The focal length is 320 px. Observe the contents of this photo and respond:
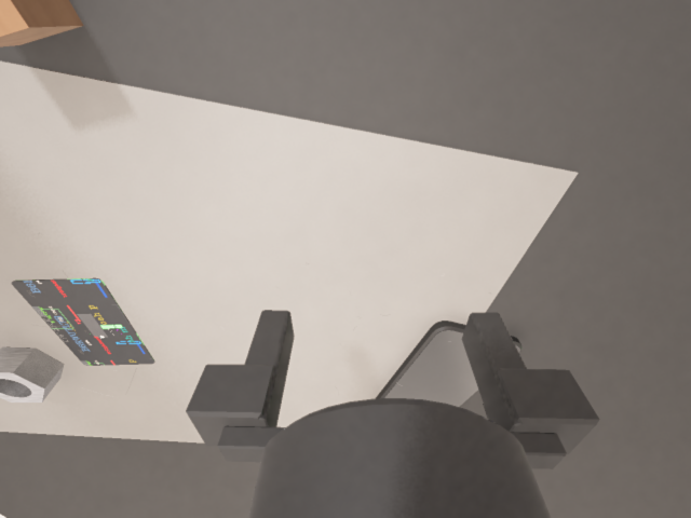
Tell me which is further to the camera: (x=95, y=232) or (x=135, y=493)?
(x=135, y=493)

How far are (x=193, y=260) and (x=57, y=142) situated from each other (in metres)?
0.078

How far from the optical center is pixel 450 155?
147mm

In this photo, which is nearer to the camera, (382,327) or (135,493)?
(382,327)

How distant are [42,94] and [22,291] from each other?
131 mm

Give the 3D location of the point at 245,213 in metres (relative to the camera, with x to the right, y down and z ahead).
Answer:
(-0.052, -0.024, 0.163)

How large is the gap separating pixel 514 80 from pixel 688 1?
2.40 inches

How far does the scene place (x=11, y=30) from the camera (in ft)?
0.312

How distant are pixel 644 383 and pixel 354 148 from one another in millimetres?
328

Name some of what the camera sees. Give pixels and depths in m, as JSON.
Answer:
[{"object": "nut", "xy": [27, 372], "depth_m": 0.217}, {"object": "card", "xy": [86, 319], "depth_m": 0.208}, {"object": "phone", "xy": [436, 368], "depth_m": 0.238}]

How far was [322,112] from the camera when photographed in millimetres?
135

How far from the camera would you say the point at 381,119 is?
0.137m

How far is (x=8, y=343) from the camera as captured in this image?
223mm

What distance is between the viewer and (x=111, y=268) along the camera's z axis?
0.183 metres

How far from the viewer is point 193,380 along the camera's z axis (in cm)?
25.6

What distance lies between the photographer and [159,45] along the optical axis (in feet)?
0.393

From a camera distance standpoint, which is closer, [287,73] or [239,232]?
[287,73]

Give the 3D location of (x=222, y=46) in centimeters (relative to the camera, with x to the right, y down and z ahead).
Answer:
(-4.7, -8.1, 12.0)
